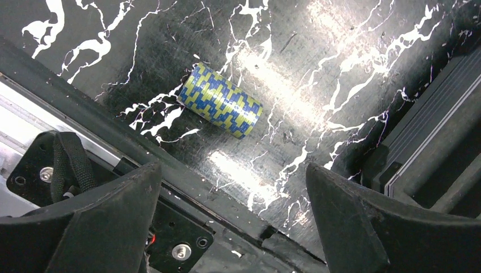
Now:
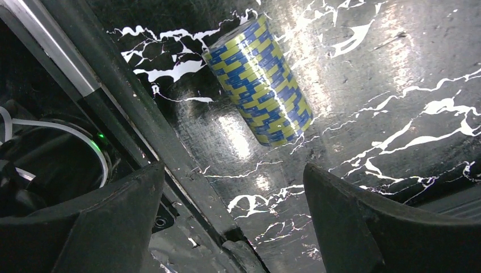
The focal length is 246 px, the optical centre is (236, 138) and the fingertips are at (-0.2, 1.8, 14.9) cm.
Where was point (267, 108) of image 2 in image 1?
[228, 111]
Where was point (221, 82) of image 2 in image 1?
[194, 110]
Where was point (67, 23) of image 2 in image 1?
[90, 124]
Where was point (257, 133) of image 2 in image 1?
[232, 132]
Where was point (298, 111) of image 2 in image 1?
[248, 105]
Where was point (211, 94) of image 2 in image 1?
[195, 125]
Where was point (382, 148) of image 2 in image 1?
[332, 108]
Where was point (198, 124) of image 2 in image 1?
[197, 150]
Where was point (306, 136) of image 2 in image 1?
[273, 124]
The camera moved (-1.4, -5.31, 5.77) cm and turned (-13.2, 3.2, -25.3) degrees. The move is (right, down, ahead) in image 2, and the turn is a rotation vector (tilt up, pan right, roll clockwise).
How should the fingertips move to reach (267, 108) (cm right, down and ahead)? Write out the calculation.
Same point in image 1: (228, 111)
Lens distortion: small
Corrected for the turn = (228, 111) rotated by (13.2, -3.2, 25.3) degrees = (240, 49)
Shift in y = 49 - 108 = -59 px
Pixels from centre = 49 - 138 = -89 px
Depth = (focal length * move down - pixels from centre * move ahead) / shift = (246 * (-5.31) - (-89) * 5.77) / (-59) = (-1306.26 - (-513.53)) / (-59) = -792.73 / (-59) = 13.4 cm
Right of the camera = (x - centre x) * depth / focal length = (267 - 236) * 13.4 / 246 = 1.7 cm
Down from the camera = (y - centre y) * depth / focal length = (108 - 138) * 13.4 / 246 = -1.6 cm
From the fingertips = (right, down, depth) - fingertips = (1.7, -1.6, 13.4) - (-0.2, 1.8, 14.9) = (1.9, -3.4, -1.5) cm
Between the fingers? no
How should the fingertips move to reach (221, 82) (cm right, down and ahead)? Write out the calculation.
Same point in image 1: (194, 110)
Lens distortion: small
Corrected for the turn = (194, 110) rotated by (13.2, -3.2, 25.3) degrees = (207, 31)
Shift in y = 31 - 82 = -51 px
Pixels from centre = 31 - 138 = -107 px
Depth = (focal length * move down - pixels from centre * move ahead) / shift = (246 * (-5.31) - (-107) * 5.77) / (-51) = (-1306.26 - (-617.39)) / (-51) = -688.87 / (-51) = 13.5 cm
Right of the camera = (x - centre x) * depth / focal length = (221 - 236) * 13.5 / 246 = -0.8 cm
Down from the camera = (y - centre y) * depth / focal length = (82 - 138) * 13.5 / 246 = -3.1 cm
From the fingertips = (right, down, depth) - fingertips = (-0.8, -3.1, 13.5) - (-0.2, 1.8, 14.9) = (-0.6, -4.9, -1.4) cm
Between the fingers? no
